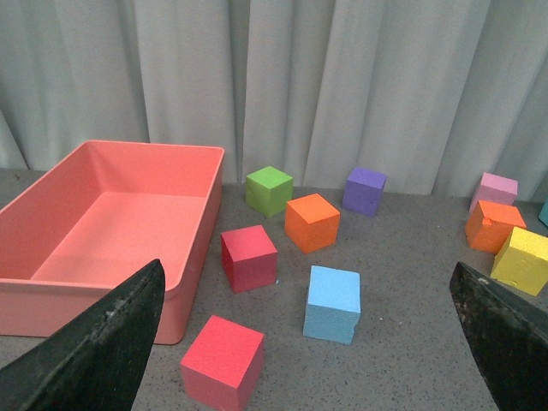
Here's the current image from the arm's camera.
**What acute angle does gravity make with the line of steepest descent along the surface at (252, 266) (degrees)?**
2

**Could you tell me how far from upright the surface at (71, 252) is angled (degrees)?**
90

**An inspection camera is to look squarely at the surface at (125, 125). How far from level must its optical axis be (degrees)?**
0

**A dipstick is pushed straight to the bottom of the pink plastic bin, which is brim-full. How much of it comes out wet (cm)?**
9.8

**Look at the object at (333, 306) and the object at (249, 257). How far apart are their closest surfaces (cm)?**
5.0

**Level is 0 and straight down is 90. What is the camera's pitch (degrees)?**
33

